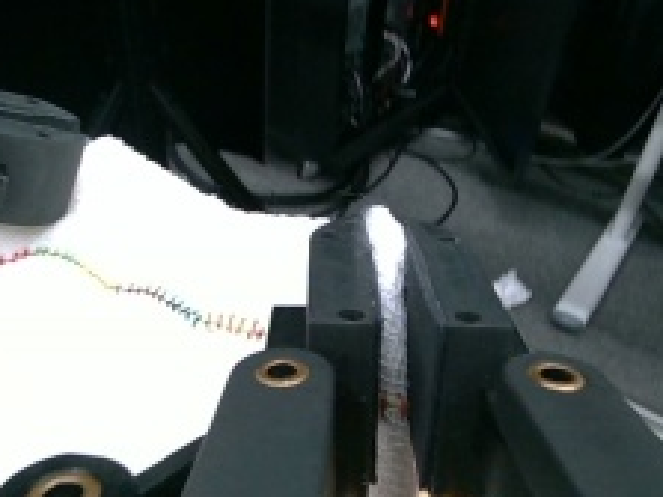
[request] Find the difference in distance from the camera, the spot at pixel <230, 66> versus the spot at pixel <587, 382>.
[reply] 4.9 ft.
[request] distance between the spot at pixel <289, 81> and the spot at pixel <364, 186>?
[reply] 1.1 ft.
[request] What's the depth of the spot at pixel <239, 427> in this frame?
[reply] 0.2 ft.
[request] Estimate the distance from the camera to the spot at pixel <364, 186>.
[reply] 5.6 ft.
